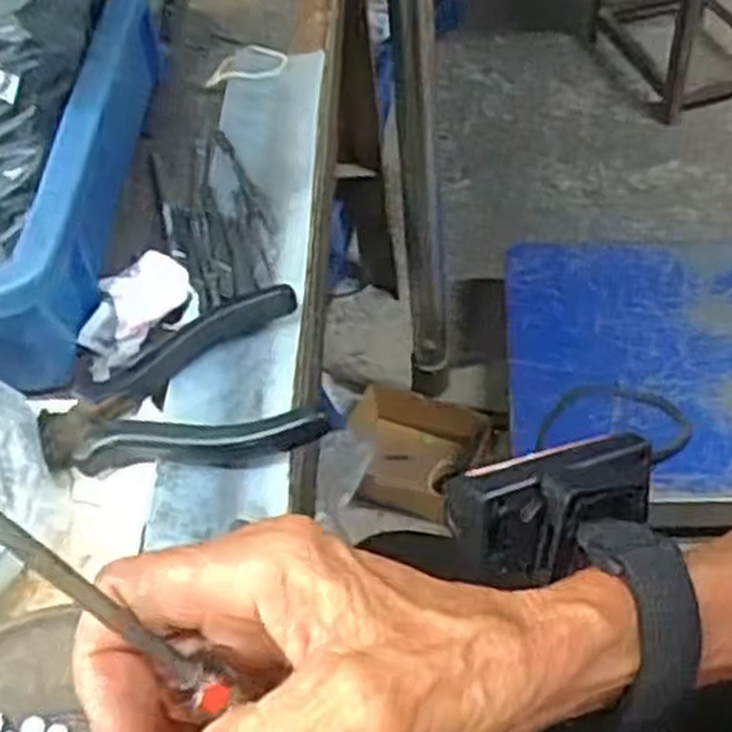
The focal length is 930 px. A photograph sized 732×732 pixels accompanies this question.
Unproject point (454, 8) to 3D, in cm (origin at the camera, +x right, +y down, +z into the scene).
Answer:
(18.5, -73.7, 188.2)

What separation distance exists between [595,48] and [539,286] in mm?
759

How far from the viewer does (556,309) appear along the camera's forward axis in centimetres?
111.5

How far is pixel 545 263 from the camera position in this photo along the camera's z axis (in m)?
1.16

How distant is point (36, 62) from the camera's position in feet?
1.36

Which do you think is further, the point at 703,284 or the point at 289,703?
the point at 703,284

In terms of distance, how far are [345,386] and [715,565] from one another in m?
0.94

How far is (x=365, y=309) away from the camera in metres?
1.31

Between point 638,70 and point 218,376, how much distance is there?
4.785 feet

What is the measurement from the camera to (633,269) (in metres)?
1.15

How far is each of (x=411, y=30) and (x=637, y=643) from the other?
65.4 centimetres

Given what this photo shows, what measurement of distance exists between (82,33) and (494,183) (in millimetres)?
1114

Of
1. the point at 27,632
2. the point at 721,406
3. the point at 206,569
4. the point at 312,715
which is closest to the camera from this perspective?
the point at 312,715

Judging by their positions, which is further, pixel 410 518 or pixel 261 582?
pixel 410 518

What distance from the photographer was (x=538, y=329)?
1.09 metres

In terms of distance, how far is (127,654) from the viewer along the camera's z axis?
0.741 ft

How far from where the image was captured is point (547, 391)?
40.90 inches

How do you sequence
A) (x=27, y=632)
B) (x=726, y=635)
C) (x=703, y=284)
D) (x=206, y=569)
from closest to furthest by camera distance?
1. (x=206, y=569)
2. (x=726, y=635)
3. (x=27, y=632)
4. (x=703, y=284)

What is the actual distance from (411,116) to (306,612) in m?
0.72

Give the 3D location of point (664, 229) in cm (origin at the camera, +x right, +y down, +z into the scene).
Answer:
(46.1, -21.1, 138.1)

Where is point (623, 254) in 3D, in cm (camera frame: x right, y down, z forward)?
(33.3, -14.5, 116.5)

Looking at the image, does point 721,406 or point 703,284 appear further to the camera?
point 703,284

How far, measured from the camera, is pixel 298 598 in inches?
9.04
